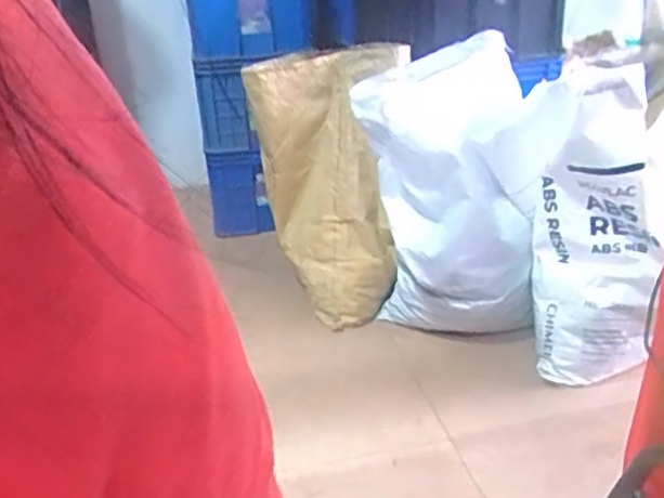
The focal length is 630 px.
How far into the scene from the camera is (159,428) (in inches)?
5.77

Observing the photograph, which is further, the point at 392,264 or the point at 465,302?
the point at 392,264

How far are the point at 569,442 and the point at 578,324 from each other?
12.25 inches

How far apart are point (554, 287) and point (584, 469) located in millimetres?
449

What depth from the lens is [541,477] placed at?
1096mm

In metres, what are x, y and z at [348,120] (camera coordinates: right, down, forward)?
(0.042, -0.330, 1.626)

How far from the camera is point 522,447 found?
116.3cm

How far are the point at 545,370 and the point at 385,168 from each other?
0.60m

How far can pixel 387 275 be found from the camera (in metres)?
1.67

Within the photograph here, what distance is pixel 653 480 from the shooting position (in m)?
0.65

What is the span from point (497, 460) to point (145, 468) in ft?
3.64

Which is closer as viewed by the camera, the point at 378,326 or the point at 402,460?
the point at 402,460

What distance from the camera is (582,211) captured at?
54.91 inches

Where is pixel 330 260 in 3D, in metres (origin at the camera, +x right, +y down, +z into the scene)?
(-0.003, 0.030, 1.672)

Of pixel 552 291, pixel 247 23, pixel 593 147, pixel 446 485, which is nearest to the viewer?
pixel 446 485

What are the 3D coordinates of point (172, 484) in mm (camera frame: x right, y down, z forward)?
(-38, 56, 151)

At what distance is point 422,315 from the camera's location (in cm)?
156.6

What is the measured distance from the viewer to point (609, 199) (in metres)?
1.34

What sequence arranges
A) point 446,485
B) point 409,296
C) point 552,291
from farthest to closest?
point 409,296, point 552,291, point 446,485

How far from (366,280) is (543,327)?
0.47 m

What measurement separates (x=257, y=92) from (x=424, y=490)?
1299 mm

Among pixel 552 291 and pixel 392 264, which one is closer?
pixel 552 291

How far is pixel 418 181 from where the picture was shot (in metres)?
1.48
